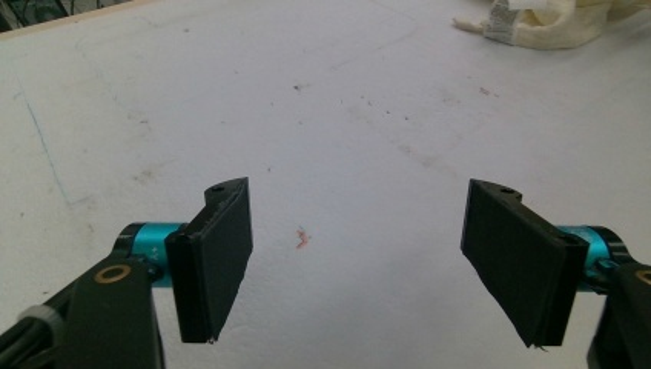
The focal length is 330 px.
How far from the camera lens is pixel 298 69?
0.283m

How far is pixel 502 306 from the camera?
0.272ft

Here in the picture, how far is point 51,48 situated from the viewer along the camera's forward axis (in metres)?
0.309

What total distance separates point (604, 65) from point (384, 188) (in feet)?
0.872

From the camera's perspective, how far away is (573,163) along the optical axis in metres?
0.210

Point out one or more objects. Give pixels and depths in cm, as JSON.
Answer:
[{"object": "cloth", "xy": [553, 23], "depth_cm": 30.6}]

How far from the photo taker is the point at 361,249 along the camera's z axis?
0.545 feet

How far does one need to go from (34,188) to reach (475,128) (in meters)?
0.282

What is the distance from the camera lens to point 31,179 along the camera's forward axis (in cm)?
19.7

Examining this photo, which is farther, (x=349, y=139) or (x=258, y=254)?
(x=349, y=139)

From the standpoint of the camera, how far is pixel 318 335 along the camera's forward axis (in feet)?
0.452

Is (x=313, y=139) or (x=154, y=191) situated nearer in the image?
(x=154, y=191)

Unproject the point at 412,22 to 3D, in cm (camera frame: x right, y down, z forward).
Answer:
(9.7, -17.6, 36.2)

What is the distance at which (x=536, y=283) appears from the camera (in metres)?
0.072

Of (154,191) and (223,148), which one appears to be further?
(223,148)

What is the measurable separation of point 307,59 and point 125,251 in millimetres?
255

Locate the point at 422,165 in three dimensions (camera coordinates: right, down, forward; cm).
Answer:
(6.2, -1.1, 20.7)

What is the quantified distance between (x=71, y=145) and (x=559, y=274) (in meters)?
0.267
